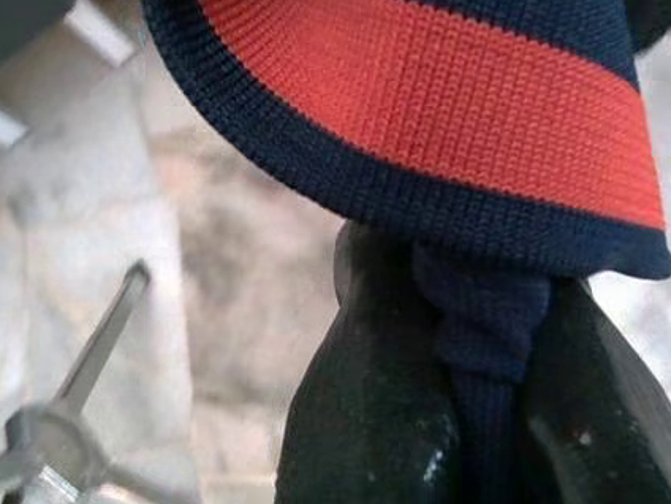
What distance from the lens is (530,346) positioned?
0.061 m

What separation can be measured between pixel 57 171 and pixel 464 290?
2.998 ft

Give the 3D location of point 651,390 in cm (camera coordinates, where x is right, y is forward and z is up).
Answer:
(3.0, 6.0, -1.3)

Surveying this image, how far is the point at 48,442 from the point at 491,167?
0.507 metres

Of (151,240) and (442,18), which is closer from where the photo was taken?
(442,18)

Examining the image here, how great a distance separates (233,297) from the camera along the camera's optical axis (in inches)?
31.23

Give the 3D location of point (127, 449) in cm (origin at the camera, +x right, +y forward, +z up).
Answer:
(-24.1, 79.5, -22.9)

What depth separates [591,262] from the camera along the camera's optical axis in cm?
6.2

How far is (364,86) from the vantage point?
0.201 ft

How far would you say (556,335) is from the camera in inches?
2.41

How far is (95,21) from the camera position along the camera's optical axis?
2.593 feet

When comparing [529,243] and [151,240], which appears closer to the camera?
[529,243]

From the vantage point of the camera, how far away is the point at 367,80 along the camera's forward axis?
6.1 cm

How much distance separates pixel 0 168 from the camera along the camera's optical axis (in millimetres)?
908

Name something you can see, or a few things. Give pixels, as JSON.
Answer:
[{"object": "red band", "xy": [415, 65]}]

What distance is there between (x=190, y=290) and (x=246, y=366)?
118mm

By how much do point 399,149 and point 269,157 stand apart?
13mm
